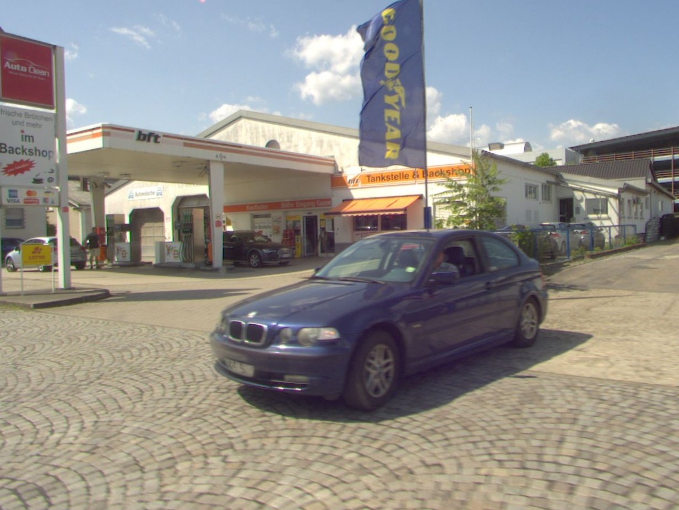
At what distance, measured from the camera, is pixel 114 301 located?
1242cm

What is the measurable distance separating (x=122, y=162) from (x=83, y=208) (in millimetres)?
41550

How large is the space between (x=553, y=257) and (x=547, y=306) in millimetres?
11972

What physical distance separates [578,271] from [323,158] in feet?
49.0

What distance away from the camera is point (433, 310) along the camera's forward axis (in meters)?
4.81

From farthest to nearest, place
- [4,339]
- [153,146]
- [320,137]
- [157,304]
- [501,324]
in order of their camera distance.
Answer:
[320,137]
[153,146]
[157,304]
[4,339]
[501,324]

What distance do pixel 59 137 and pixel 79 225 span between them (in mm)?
50708

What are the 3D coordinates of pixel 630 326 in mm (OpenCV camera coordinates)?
(4316, 1016, 7689)

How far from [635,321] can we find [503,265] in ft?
11.6

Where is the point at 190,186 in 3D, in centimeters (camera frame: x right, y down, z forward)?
(-927, -419, 3503)

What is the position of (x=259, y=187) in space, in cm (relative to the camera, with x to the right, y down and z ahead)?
(-450, -372, 3131)

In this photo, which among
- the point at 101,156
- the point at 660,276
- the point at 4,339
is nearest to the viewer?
the point at 4,339

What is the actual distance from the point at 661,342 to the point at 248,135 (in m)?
28.0

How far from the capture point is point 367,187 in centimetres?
2664

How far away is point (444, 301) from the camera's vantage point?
498 centimetres

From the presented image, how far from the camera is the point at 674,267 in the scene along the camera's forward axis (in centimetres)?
1581

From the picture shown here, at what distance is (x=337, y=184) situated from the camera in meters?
27.7

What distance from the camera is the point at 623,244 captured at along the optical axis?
26.7 metres

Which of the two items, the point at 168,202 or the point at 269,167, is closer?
the point at 269,167

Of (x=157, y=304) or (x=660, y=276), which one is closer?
(x=157, y=304)

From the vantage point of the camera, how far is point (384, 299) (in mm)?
4555

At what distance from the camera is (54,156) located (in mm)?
14455

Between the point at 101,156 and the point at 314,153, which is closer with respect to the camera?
the point at 101,156
